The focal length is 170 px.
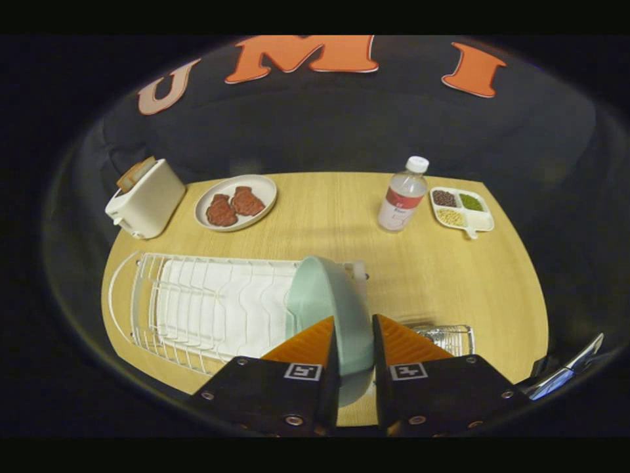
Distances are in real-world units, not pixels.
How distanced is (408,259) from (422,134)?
1.183 feet

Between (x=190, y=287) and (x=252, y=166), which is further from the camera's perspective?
(x=252, y=166)

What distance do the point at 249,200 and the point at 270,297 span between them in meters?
0.242

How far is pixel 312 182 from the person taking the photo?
0.432 metres

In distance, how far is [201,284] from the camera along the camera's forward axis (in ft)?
0.946

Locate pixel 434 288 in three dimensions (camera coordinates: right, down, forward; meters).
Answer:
(0.224, 0.100, 0.263)

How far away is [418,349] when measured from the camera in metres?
0.073

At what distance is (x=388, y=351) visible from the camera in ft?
0.252

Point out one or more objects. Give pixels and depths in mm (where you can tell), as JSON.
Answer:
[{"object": "wire basket", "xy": [447, 338]}, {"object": "white dish rack", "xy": [201, 305], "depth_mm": 265}, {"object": "toaster", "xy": [145, 197]}, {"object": "pale green plate", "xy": [329, 302]}, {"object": "wooden table", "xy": [450, 276], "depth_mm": 271}]

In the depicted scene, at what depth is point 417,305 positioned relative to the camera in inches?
9.93

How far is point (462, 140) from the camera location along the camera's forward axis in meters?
0.331

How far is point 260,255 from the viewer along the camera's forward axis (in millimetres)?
328

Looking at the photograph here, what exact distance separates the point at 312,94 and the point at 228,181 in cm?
32.7

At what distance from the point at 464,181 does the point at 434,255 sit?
15.26 inches

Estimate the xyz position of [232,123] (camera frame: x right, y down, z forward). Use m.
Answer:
(-0.242, -0.316, 0.384)

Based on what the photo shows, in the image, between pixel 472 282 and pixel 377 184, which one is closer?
pixel 472 282

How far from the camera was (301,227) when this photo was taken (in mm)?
360

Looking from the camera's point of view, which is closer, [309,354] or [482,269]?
[309,354]
